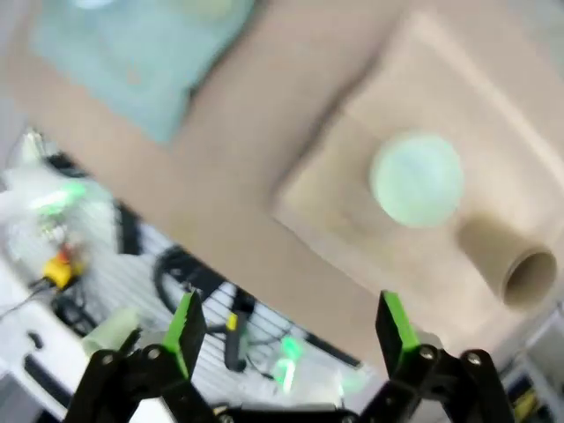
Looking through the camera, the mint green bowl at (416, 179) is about 36.7 centimeters away.
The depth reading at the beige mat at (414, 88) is 36.4 centimeters.
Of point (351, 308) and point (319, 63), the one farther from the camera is point (351, 308).
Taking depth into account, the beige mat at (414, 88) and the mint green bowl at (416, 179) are 11.9 centimeters apart.
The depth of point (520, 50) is 33.4 centimeters.
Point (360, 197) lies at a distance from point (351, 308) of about 18.3 centimeters.
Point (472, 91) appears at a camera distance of 35.4 centimeters.
